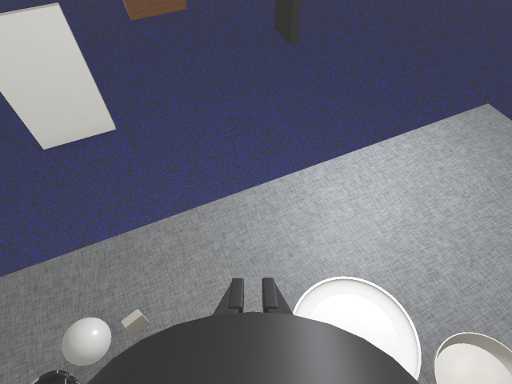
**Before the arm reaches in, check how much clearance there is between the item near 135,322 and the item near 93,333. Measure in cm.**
2.3

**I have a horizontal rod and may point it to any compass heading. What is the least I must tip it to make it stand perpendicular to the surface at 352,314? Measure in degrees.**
90

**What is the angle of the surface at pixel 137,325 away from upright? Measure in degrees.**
0

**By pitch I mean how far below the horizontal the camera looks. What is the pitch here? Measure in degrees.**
53

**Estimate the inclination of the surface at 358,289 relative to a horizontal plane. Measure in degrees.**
20

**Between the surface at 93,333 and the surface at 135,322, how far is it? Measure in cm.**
5.9

